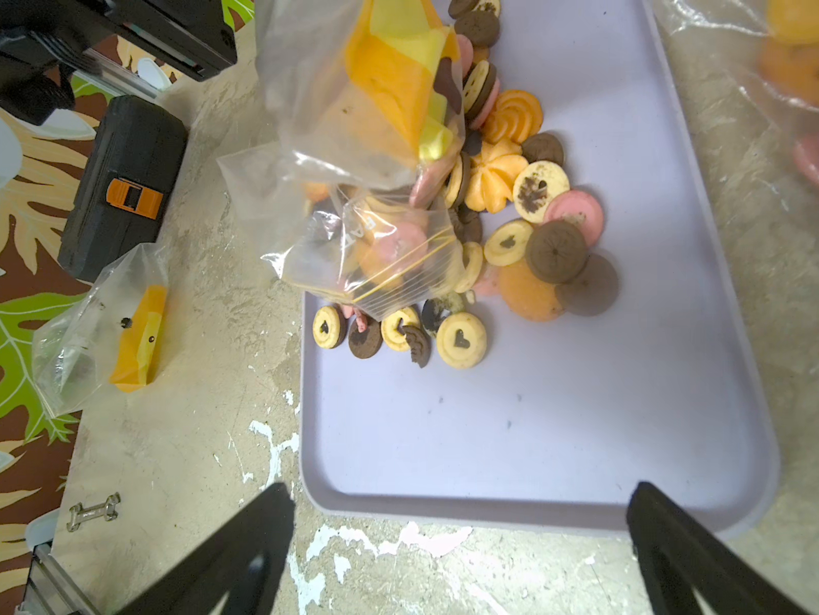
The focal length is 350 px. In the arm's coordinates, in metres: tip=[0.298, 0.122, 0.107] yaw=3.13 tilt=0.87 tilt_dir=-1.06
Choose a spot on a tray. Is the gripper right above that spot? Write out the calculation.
Tray: pixel (605, 402)
Spot straight below the gripper: (554, 459)
Offset right in the image ≈ 0.027 m
Offset up in the image ≈ 0.026 m
Image right, in the arm's axes = (cos(yaw), sin(yaw)) = (cos(3.13), sin(3.13)) = (-1.000, 0.012)
Image up, in the arm's axes = (-sin(yaw), cos(yaw)) = (-0.012, -1.000)
Move = offset right · image right + offset up · image up = 0.027 · (-1.000, 0.012) + 0.026 · (-0.012, -1.000) = (-0.027, -0.026) m
New position = tip + move = (0.298, 0.122) + (-0.027, -0.026) = (0.271, 0.096) m
Length of the move = √((-0.027)² + (-0.026)²) = 0.037 m
Lined up (within 0.02 m)? 0.037 ≥ 0.02, so no
